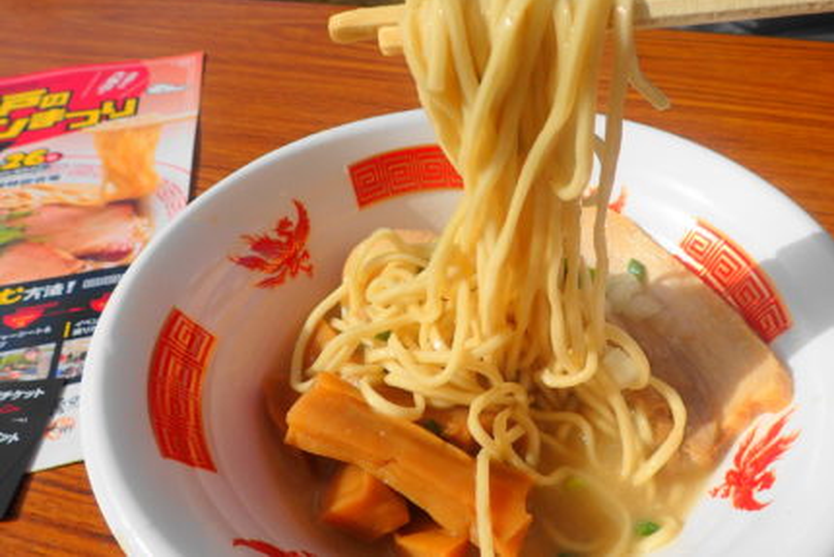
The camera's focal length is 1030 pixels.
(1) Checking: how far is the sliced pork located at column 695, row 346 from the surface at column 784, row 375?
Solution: roughly 0.032 m
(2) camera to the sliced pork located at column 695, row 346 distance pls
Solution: The depth is 0.270 m.
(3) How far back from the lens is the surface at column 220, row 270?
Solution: 0.260 m.
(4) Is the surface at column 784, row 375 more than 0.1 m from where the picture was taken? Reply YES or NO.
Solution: YES
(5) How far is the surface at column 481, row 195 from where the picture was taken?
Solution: It's about 0.235 m away.
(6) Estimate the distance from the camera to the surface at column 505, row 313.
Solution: About 0.255 m.
